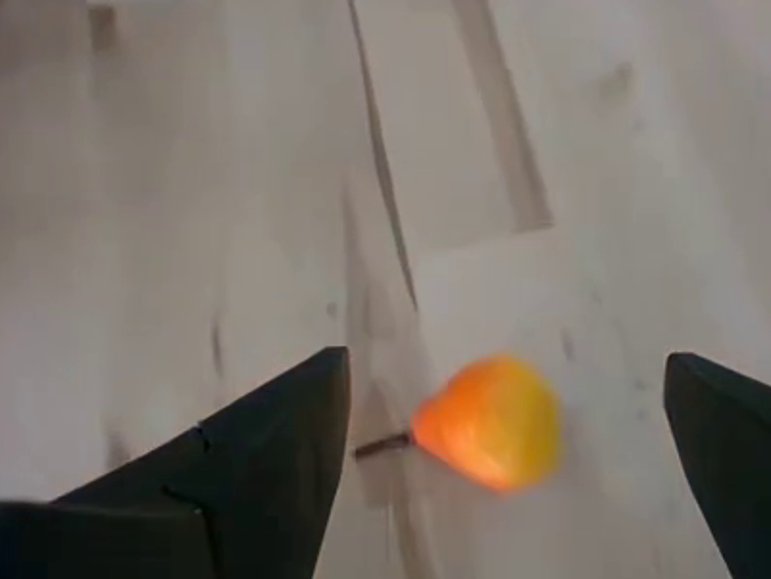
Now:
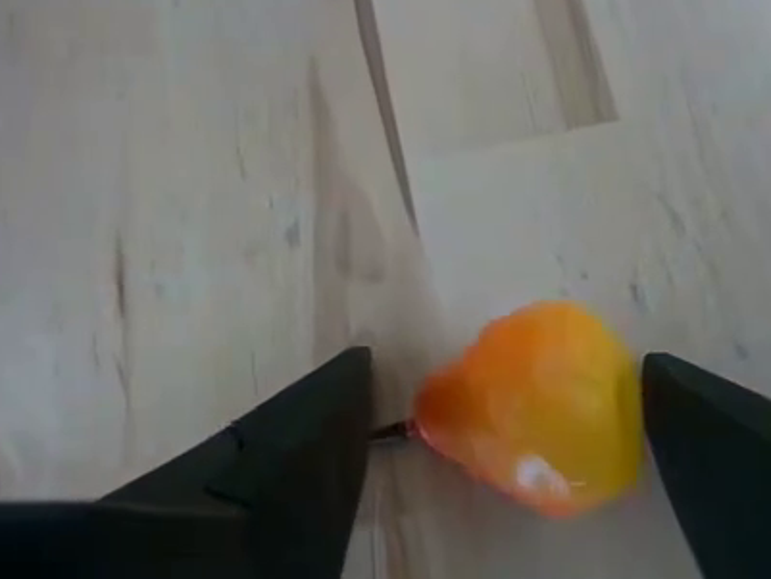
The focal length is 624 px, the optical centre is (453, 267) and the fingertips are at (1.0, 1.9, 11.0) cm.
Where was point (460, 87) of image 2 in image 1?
[446, 201]
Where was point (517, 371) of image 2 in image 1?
[473, 397]
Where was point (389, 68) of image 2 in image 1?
[395, 183]
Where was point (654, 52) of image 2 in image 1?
[580, 177]
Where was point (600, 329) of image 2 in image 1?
[534, 373]
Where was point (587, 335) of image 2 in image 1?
[524, 377]
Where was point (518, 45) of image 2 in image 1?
[485, 170]
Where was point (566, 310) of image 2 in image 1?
[506, 359]
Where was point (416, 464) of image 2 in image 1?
[416, 463]
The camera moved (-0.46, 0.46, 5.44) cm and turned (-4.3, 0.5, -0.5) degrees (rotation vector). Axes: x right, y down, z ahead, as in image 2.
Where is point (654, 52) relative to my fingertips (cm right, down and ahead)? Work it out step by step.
Same point in image 1: (580, 177)
Lens distortion: small
With the camera's turn undone = (580, 177) rotated by (4.3, -0.5, 0.5) degrees = (577, 130)
Shift in y = 130 − 52 = 78 px
Pixels from centre = 130 − 267 = -137 px
Depth = (focal length × move down − pixels from centre × move ahead) ÷ shift = (624 × 0.46 − (-137) × 5.44) ÷ 78 = (287.04 − (-745.28)) ÷ 78 = 1032.32 ÷ 78 = 13.2 cm
Right of the camera = (x − centre x) × depth ÷ focal length = (654 − 453) × 13.2 ÷ 624 = 4.3 cm
Down from the camera = (y − centre y) × depth ÷ focal length = (52 − 267) × 13.2 ÷ 624 = -4.5 cm
Offset = (right, down, depth) − fingertips = (4.3, -4.5, 13.2) − (1.0, 1.9, 11.0) = (3.3, -6.4, 2.2) cm
Between the fingers? no
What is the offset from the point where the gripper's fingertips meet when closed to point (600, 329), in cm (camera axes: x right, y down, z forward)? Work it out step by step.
Same point in image 1: (534, 373)
Lens distortion: small
With the camera's turn undone = (534, 373) rotated by (4.3, -0.5, 0.5) degrees = (527, 326)
Shift in x = 527 − 600 = -73 px
Pixels from centre = 527 − 453 = 74 px
Depth = (focal length × move right − pixels from centre × move ahead) ÷ shift = (624 × (-0.46) − 74 × 5.44) ÷ (-73) = (-287.04 − 402.56) ÷ (-73) = -689.6 ÷ (-73) = 9.4 cm
Right of the camera = (x − centre x) × depth ÷ focal length = (600 − 453) × 9.4 ÷ 624 = 2.2 cm
Down from the camera = (y − centre y) × depth ÷ focal length = (329 − 267) × 9.4 ÷ 624 = 0.9 cm
Offset = (right, down, depth) − fingertips = (2.2, 0.9, 9.4) − (1.0, 1.9, 11.0) = (1.2, -1.0, -1.6) cm
Between the fingers? maybe
